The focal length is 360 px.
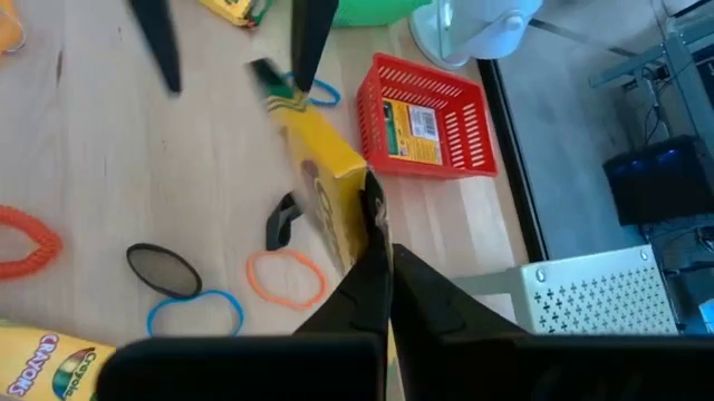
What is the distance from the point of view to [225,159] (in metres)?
0.300

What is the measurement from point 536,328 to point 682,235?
10.227 ft

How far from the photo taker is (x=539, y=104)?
219.6 cm

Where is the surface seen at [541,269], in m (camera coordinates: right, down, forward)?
(0.134, 0.051, 0.261)

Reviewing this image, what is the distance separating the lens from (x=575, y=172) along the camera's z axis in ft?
7.277

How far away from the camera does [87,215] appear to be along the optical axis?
24.2cm

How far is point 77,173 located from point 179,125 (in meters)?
0.077

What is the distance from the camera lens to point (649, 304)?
0.330 meters

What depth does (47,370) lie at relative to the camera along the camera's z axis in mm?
201

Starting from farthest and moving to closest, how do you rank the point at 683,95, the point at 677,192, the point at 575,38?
the point at 575,38 → the point at 683,95 → the point at 677,192

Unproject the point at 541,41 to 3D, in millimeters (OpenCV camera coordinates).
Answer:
(1251, -1059, 2420)

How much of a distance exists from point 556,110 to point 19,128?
8.467 ft

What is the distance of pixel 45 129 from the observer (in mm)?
241

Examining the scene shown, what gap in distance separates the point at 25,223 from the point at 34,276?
1.31 inches

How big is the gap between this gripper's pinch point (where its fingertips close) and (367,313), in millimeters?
46

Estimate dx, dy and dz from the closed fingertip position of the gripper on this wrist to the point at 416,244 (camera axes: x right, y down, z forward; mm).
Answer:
(54, 30, 274)

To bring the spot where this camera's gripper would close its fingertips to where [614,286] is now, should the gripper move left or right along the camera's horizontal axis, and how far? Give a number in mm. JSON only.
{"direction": "right", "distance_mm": 210}

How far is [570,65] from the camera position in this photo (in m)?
2.558

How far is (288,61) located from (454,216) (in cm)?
24.8

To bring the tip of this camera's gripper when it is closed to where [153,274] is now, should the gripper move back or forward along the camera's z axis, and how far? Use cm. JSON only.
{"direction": "forward", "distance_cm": 14.1}

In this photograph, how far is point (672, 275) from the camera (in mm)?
2544

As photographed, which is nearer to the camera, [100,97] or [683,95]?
[100,97]

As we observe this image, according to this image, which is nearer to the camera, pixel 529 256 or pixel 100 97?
pixel 100 97

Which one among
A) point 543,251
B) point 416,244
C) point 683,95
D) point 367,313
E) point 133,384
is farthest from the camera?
point 683,95

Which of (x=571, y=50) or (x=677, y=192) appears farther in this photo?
(x=571, y=50)

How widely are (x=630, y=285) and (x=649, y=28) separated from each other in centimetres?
458.0

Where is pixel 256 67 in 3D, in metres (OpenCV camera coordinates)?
(-0.040, -0.052, 0.144)
